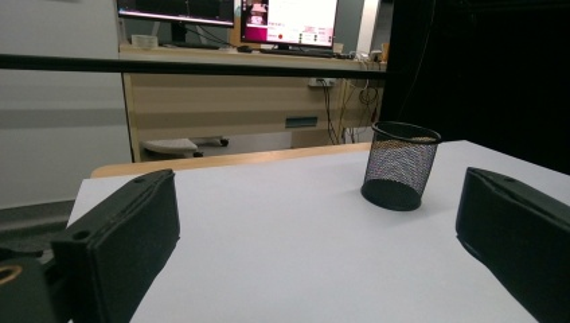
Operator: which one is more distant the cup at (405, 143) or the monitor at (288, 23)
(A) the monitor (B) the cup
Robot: A
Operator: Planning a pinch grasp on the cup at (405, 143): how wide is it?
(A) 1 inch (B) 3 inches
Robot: B
